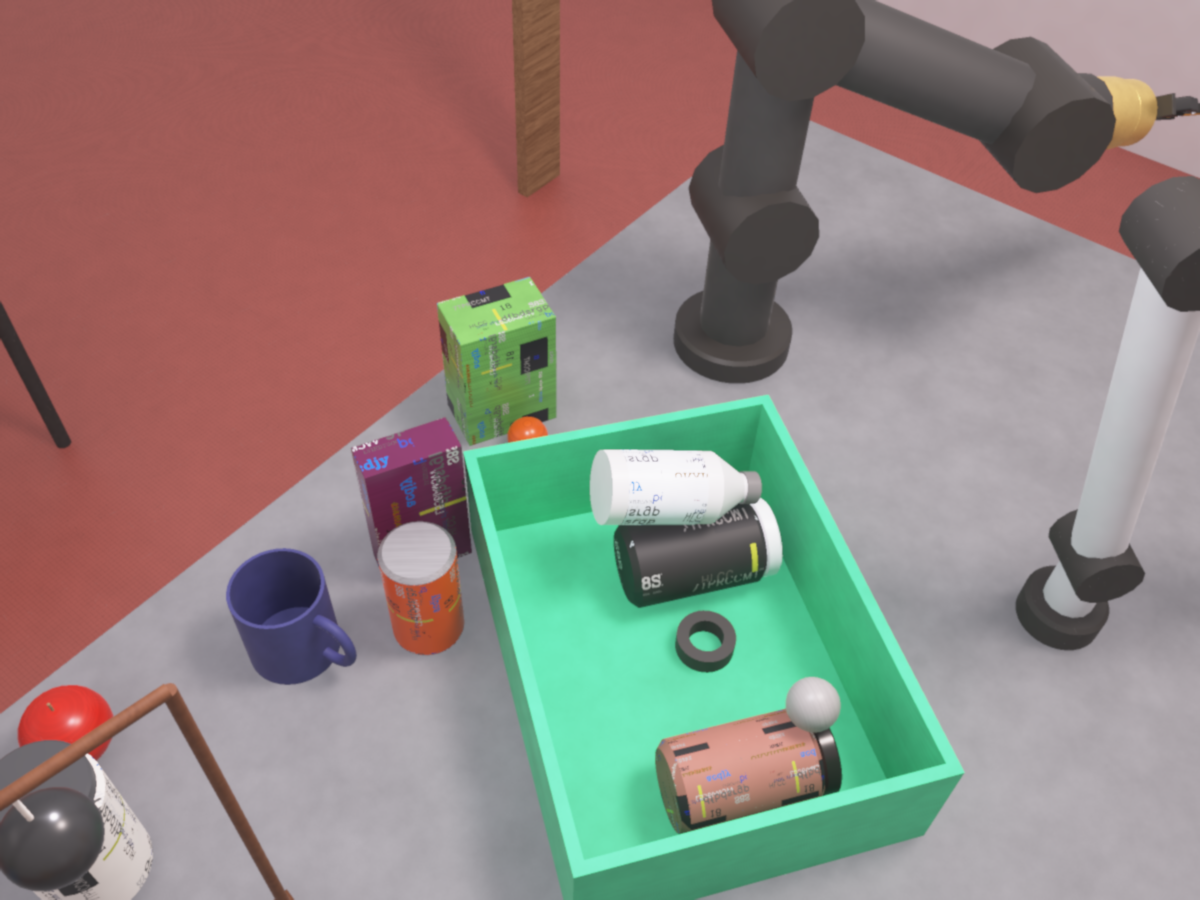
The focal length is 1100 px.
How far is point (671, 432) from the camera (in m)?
1.051
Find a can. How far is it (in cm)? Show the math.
Location: (422, 587)
Edges: (385, 593), (459, 583)
Apparent span = sqrt((459 - 385)**2 + (593 - 583)**2) = 75 px
True span ~ 6.3 cm
Depth = focal length * true span / apparent span = 1100 * 6.3 / 75 = 92.4 cm
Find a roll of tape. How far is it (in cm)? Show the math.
Location: (697, 655)
Edges: (699, 671), (711, 611)
Apparent span = sqrt((711 - 699)**2 + (671 - 611)**2) = 61 px
True span ~ 5.8 cm
Depth = focal length * true span / apparent span = 1100 * 5.8 / 61 = 104.6 cm
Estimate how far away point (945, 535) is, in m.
1.110
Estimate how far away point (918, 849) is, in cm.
89.8
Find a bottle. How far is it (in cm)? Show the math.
Location: (667, 487)
Edges: (590, 487), (761, 487)
Apparent span = 761 - 590 = 171 px
True span ~ 15.5 cm
Depth = focal length * true span / apparent span = 1100 * 15.5 / 171 = 99.7 cm
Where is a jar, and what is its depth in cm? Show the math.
Location: (744, 770)
Edges: (660, 789), (836, 745)
Apparent span = sqrt((836 - 660)**2 + (789 - 745)**2) = 181 px
True span ~ 14.4 cm
Depth = focal length * true span / apparent span = 1100 * 14.4 / 181 = 87.5 cm
